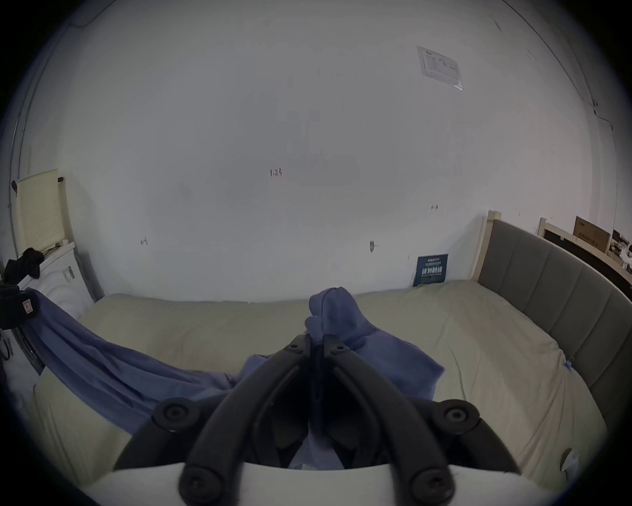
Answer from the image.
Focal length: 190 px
Which one is farther, camera-wise: the point at (x=397, y=271) or the point at (x=244, y=208)?
The point at (x=397, y=271).

How far is the point at (x=387, y=213) from where the picture was taken? Round it.
0.67 m.

Range to the point at (x=459, y=155)? Round it.
0.59 m.

Find the depth of the point at (x=297, y=138). Round it.
0.55 m.

